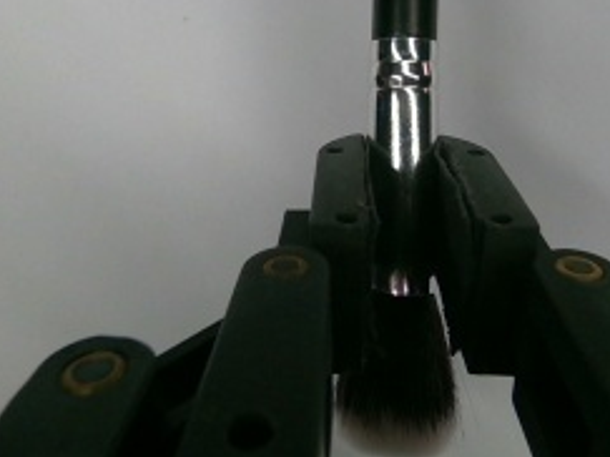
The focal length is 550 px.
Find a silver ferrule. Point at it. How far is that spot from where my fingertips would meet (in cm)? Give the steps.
Where the fingertips would meet: at (396, 192), depth ≈ 11.2 cm
Silver ferrule: at (402, 53), depth ≈ 8.2 cm
Ahead = object depth − fingertip depth = 8.2 − 11.2 = -3.0 cm
Right of the fingertips ≈ -0.1 cm
Down from the fingertips ≈ -2.2 cm
Straight-line distance = √(ahead² + right² + down²) = √((-3.0)² + (-0.1)² + (-2.2)²) = 3.7 cm
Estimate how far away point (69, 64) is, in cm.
15.0
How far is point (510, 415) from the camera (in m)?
0.15
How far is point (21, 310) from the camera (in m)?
0.15
